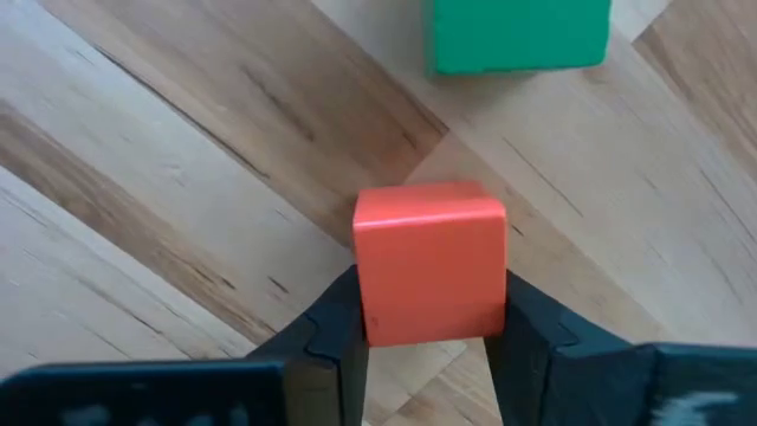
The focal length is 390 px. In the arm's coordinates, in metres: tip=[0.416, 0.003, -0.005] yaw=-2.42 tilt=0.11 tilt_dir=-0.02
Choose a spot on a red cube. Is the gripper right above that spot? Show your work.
Red cube: at (431, 260)
Going straight down, the gripper lands at: (421, 279)
Offset right in the picture ≈ 0.000 m
Offset up in the picture ≈ 0.017 m
Picture right, in the arm's axes = (cos(yaw), sin(yaw)) = (cos(-2.42), sin(-2.42)) = (-0.751, -0.661)
Picture up, in the arm's axes = (-sin(yaw), cos(yaw)) = (0.661, -0.751)
Move = offset right × picture right + offset up × picture up = 0.000 × (-0.751, -0.661) + 0.017 × (0.661, -0.751) = (0.011, -0.013) m
New position = tip + move = (0.416, 0.003) + (0.011, -0.013) = (0.427, -0.010) m
Length of the move = √(0.011² + (-0.013)²) = 0.017 m
Lined up (within 0.02 m)? 0.017 < 0.02, so yes
